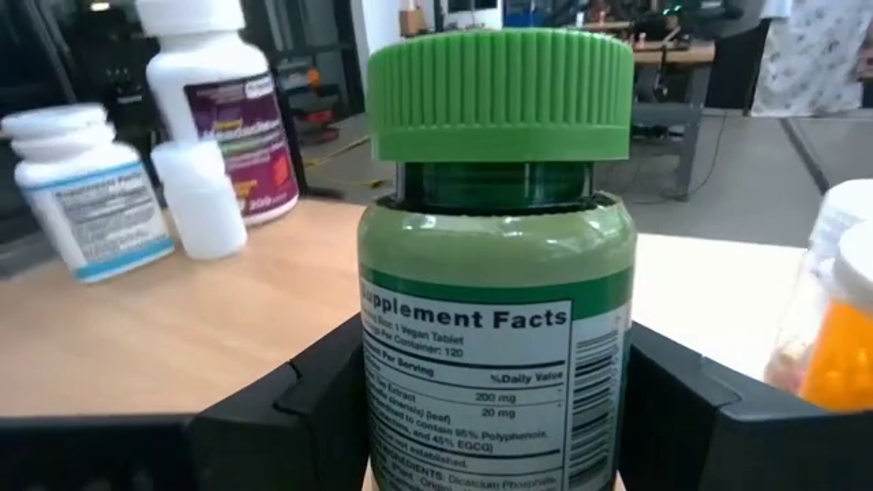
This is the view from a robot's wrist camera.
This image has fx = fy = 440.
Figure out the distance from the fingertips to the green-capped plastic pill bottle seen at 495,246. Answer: approx. 5.3cm
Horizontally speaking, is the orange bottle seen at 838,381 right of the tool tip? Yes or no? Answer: yes
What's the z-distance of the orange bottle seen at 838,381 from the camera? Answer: approx. 9.2cm
